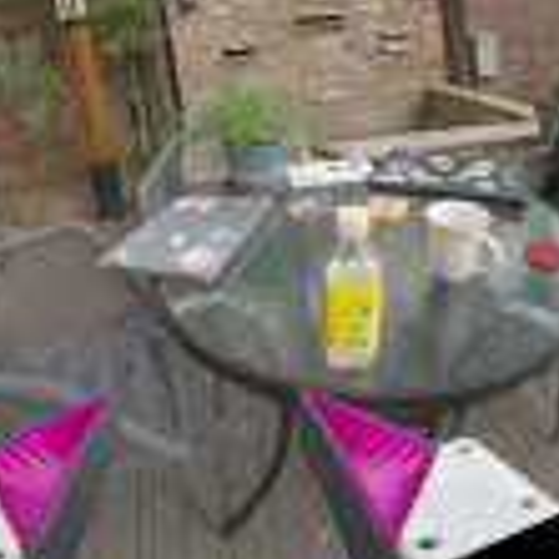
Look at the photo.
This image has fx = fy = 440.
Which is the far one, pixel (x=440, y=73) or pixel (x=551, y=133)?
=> pixel (x=440, y=73)
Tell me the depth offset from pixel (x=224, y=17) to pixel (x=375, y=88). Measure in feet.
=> 1.9 ft
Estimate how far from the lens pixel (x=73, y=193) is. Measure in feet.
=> 10.4 ft
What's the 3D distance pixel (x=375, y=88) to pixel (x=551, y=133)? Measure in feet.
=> 7.3 ft
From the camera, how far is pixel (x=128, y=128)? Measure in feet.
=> 10.8 ft
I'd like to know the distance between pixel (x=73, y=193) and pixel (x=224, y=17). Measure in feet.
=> 6.2 ft
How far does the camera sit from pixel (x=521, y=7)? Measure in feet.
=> 11.1 ft
